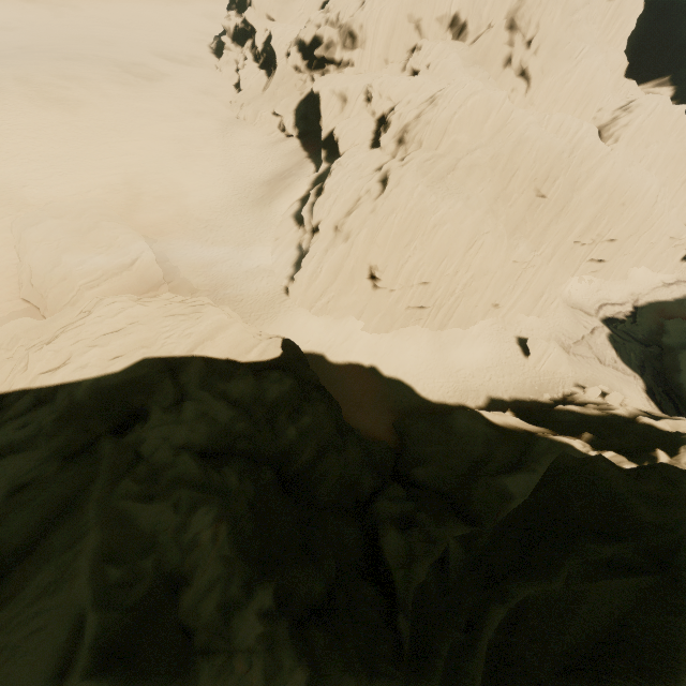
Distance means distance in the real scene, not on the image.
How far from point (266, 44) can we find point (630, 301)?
63724 millimetres

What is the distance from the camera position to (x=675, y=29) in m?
43.0

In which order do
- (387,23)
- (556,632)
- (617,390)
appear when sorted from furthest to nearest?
(387,23), (617,390), (556,632)

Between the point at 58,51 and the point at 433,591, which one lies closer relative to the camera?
the point at 433,591

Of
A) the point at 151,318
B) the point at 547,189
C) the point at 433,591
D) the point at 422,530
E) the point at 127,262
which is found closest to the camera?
the point at 433,591

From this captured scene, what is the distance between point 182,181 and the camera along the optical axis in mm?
36438

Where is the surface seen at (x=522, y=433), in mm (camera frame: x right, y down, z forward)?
(12145, 6127, 23203)

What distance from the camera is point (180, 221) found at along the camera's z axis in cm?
3356

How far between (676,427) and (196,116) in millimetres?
59792

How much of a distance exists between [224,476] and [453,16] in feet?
169

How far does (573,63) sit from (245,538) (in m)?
53.2

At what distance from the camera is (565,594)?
2.85 m

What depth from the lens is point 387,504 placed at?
1794 centimetres

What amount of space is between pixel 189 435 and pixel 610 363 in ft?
129

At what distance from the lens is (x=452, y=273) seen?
96.0 ft

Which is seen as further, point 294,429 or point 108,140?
point 108,140

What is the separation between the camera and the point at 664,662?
1862mm

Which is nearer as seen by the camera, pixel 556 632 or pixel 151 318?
pixel 556 632

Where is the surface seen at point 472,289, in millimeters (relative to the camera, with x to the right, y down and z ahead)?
(12427, -5105, 33000)

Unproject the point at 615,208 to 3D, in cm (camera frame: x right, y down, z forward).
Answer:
(3000, -1479, 3772)

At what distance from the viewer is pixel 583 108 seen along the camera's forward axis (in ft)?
128

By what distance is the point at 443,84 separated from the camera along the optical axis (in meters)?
35.5

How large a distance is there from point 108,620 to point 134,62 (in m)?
74.5
